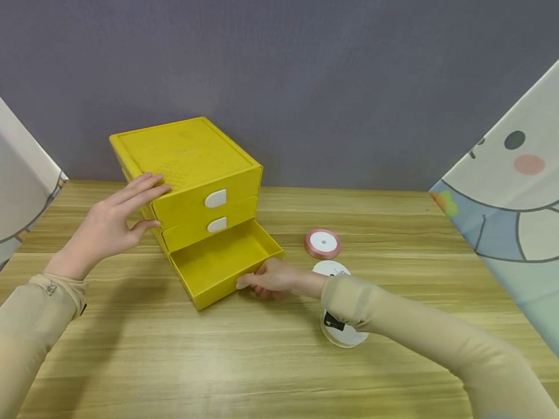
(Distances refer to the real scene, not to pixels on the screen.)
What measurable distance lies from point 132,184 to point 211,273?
0.833 feet

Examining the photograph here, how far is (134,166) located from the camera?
1.282ft

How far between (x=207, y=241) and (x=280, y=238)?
15.9 centimetres

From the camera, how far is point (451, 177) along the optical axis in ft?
2.40

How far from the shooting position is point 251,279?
0.43m

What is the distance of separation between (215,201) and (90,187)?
0.44 metres

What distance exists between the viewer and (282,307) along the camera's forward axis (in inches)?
18.79

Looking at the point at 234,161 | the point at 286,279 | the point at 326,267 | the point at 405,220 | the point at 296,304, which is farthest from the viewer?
the point at 405,220

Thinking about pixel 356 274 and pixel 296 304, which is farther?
pixel 356 274

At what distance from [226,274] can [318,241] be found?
21.3 cm

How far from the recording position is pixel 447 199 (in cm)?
74.5

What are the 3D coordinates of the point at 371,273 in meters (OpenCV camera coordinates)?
(0.192, 0.150, 0.569)

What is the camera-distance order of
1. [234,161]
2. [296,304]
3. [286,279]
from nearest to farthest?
[286,279] < [234,161] < [296,304]

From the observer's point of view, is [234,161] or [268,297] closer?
[234,161]

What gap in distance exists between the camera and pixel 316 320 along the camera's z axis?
1.553 ft

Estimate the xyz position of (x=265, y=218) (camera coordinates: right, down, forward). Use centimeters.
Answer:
(-3.5, 2.4, 61.5)

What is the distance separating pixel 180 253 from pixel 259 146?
0.31 metres

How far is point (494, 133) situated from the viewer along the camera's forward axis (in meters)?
0.62

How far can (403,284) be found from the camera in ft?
1.83

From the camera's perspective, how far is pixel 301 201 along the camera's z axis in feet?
2.25

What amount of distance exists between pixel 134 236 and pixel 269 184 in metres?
0.42

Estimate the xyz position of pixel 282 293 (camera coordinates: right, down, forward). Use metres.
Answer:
(0.005, 0.171, 0.484)

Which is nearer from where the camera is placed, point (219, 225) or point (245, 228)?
point (219, 225)
